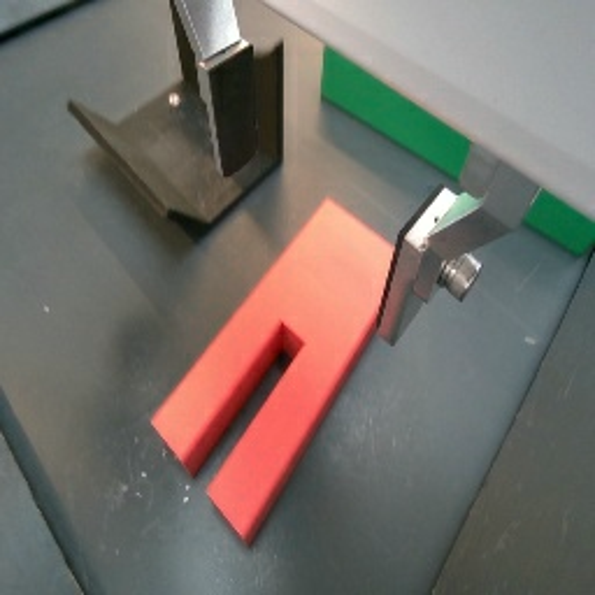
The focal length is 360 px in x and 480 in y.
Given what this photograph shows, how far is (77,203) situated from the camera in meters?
0.270

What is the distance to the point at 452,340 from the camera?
228 mm

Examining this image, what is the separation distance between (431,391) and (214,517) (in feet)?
0.431

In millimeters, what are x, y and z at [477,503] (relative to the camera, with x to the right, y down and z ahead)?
(93, 77, 179)

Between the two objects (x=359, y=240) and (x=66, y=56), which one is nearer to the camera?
(x=359, y=240)

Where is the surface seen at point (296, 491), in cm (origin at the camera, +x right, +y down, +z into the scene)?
(0.3, 7.6, 18.8)

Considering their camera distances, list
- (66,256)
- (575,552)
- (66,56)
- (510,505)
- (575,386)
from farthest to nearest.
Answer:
(66,56)
(66,256)
(575,386)
(510,505)
(575,552)

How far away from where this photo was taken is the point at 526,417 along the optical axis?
19.5 cm

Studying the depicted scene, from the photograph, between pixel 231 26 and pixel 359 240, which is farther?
pixel 359 240

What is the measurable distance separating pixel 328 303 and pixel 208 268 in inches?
3.50

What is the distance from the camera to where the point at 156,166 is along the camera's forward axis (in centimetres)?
27.8

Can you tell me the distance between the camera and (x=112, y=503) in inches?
7.24

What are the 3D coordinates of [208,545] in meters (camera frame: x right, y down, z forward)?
(-0.041, 0.091, 0.177)

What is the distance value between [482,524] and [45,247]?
29.5 cm

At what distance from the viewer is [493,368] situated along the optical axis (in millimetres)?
220

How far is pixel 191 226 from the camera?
263 millimetres

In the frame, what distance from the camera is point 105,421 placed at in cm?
20.1

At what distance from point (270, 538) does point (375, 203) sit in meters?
0.189

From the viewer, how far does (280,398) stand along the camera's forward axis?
0.604 feet

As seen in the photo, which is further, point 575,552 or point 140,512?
point 140,512

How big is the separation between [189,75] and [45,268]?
17.0cm

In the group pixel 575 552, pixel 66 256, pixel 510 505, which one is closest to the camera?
pixel 575 552

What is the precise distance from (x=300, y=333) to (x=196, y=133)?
0.170m
